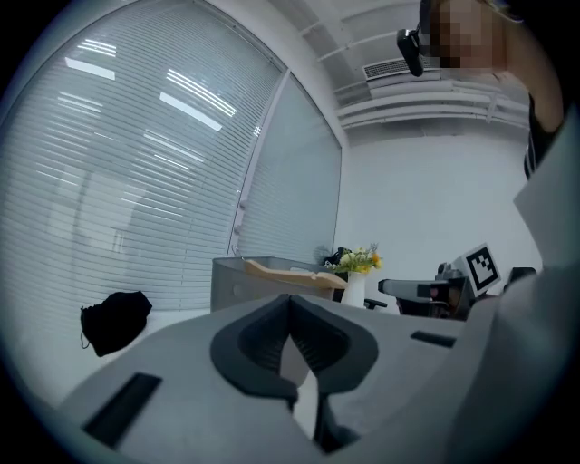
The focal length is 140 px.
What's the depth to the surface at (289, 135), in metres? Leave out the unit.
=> 0.780
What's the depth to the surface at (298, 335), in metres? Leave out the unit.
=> 0.085
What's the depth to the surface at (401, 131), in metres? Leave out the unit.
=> 1.352
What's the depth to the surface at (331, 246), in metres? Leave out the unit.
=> 1.325
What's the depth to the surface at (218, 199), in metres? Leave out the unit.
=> 0.486
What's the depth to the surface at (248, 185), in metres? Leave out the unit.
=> 0.570
